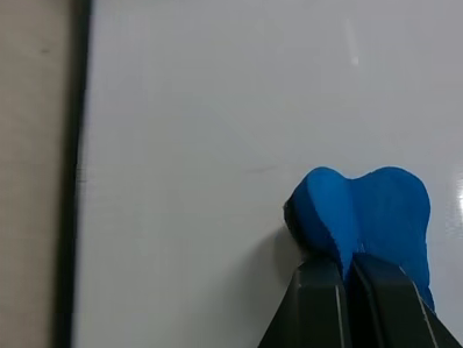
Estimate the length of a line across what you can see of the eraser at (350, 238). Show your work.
True span ≈ 3.1 cm
Opposite edges: (297, 238), (426, 238)
Apparent span = 426 - 297 = 129 px
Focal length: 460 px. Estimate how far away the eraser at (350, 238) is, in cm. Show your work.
Distance from the camera = focal length * true span / apparent span = 460 * 3.1 / 129 = 11.1 cm
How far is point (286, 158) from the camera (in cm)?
12.7
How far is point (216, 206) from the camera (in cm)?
12.2
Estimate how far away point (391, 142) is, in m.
0.13
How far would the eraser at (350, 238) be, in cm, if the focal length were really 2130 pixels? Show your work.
Distance from the camera = focal length * true span / apparent span = 2130 * 3.1 / 129 = 51.2 cm
